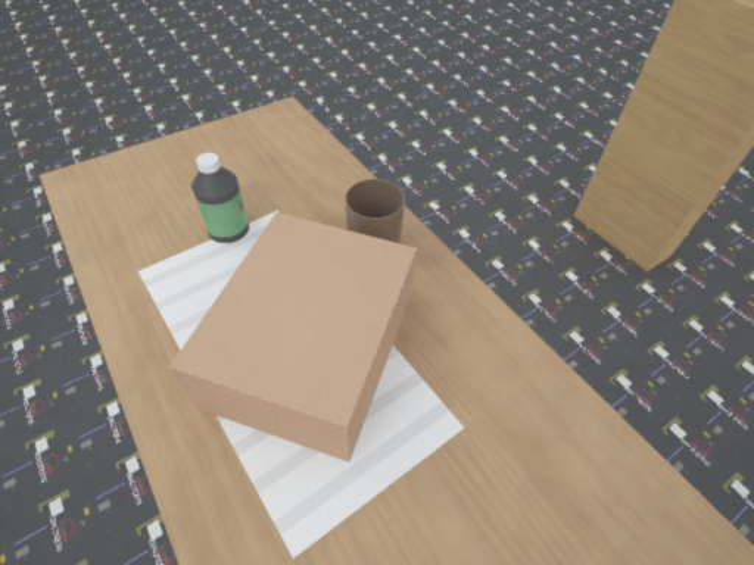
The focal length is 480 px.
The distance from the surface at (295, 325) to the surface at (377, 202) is 302 mm.
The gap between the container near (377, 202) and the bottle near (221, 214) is 162 mm.
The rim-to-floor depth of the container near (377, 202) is 86 mm.
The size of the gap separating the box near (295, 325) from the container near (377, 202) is 45 mm.
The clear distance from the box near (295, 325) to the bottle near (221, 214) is 89 mm.
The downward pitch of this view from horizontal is 51°.
